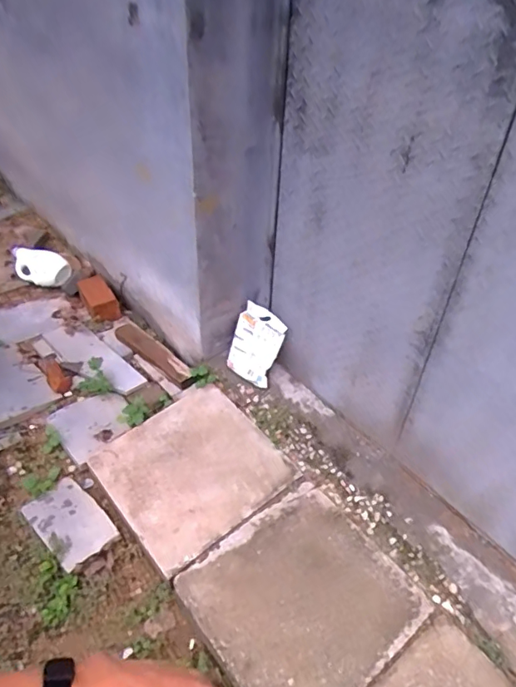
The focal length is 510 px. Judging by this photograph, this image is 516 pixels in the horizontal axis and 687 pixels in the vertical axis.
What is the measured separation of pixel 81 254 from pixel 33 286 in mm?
264

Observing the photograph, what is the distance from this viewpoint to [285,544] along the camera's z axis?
57.86 inches

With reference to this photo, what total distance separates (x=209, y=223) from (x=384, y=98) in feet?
1.956

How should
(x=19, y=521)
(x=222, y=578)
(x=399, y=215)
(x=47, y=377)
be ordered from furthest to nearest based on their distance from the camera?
(x=47, y=377), (x=19, y=521), (x=222, y=578), (x=399, y=215)

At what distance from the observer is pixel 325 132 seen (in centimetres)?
125.0

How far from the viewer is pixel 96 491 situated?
5.443 ft

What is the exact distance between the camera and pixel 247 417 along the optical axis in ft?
5.834

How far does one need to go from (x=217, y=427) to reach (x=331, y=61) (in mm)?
1139

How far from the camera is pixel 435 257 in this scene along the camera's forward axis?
1.161 m

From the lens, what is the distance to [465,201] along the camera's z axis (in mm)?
1038

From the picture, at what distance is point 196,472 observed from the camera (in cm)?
165.5

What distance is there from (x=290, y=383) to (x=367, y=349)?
38.9 cm

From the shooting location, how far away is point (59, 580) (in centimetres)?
145.6

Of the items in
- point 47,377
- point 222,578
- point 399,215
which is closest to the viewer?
point 399,215

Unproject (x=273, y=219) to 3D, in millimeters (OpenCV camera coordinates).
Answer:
(48, -387, 1586)

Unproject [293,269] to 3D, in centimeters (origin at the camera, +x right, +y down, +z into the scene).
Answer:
(10.8, -22.4, 155.1)

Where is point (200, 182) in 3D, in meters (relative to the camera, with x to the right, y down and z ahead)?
(-0.156, -0.441, 1.396)

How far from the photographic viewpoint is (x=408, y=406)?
148.4cm

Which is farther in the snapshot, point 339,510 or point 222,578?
point 339,510

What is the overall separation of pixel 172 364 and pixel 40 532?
2.385 feet

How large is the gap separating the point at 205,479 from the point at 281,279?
688mm

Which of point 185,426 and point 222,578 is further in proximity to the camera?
point 185,426

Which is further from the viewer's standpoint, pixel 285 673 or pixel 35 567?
pixel 35 567
